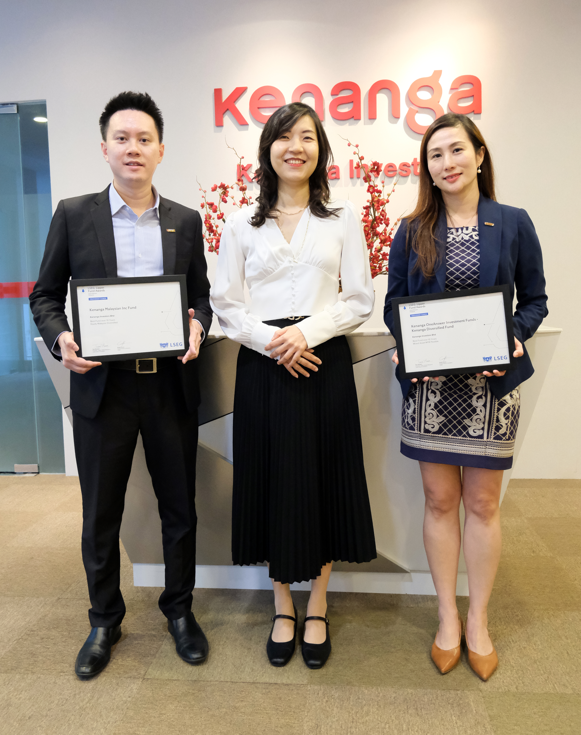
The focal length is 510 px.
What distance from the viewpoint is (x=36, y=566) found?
251 cm

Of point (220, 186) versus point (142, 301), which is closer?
point (142, 301)

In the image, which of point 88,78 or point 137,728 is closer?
point 137,728

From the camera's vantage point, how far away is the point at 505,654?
1.78 meters

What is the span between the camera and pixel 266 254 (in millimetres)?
1635

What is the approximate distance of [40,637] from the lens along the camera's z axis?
75.5 inches

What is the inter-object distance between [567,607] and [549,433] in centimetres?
175

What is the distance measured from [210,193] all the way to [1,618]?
8.89 feet

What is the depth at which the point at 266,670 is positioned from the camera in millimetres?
1703

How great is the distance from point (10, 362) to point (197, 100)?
2.40m

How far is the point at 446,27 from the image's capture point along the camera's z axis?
129 inches

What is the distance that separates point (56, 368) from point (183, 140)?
2.24m

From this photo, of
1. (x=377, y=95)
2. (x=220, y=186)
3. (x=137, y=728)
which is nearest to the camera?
(x=137, y=728)

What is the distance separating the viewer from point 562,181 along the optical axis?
3.37m

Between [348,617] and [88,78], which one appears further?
[88,78]

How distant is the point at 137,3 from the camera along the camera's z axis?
341cm

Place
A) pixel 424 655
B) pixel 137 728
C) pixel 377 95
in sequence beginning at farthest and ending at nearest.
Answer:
1. pixel 377 95
2. pixel 424 655
3. pixel 137 728

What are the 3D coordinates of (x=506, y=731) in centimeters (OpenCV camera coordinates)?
(61, 103, 144)

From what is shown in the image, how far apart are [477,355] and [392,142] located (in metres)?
2.42

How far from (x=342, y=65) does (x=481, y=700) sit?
11.5 ft

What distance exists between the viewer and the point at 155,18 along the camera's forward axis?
3.40 m

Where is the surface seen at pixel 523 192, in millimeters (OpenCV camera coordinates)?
(1570, -1177, 3402)

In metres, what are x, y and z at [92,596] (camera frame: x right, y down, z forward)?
(-0.68, 0.79, 1.75)
